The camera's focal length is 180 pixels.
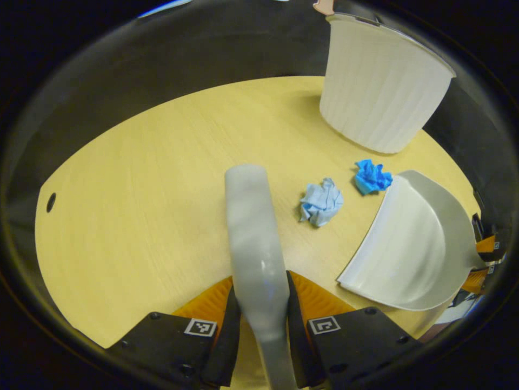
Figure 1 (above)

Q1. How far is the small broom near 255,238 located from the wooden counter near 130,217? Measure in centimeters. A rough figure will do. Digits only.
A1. 17

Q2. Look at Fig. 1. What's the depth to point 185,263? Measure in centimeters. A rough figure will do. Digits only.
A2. 16

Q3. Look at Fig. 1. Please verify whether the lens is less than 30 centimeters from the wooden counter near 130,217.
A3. yes

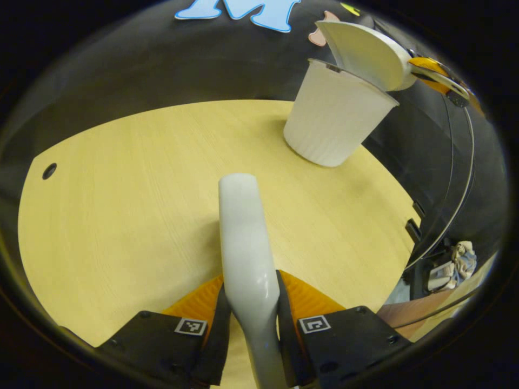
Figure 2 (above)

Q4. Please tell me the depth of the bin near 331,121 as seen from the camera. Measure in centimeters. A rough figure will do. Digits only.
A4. 28

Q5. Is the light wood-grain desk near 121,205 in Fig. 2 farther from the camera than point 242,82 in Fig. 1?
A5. no

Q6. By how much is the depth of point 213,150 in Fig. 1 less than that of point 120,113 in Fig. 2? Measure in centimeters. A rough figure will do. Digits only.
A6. 7

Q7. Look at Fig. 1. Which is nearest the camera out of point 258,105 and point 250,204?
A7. point 250,204

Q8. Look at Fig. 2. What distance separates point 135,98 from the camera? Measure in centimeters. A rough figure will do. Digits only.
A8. 29

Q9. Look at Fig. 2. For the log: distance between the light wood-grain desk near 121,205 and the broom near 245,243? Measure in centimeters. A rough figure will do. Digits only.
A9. 23

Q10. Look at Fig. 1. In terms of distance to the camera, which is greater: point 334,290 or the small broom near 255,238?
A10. point 334,290

